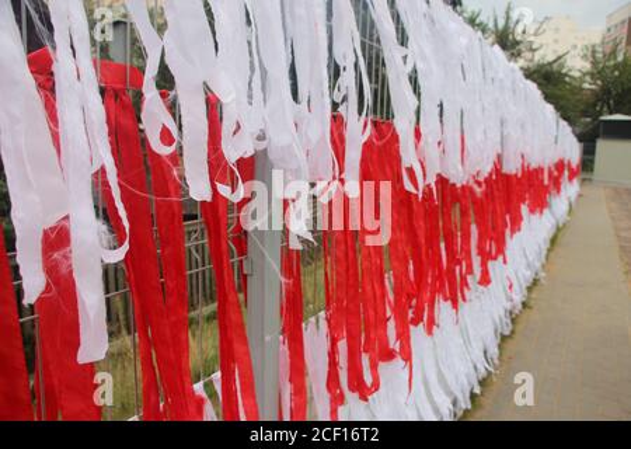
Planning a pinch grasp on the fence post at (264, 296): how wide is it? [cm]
7 cm.
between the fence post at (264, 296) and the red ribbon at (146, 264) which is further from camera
The fence post.
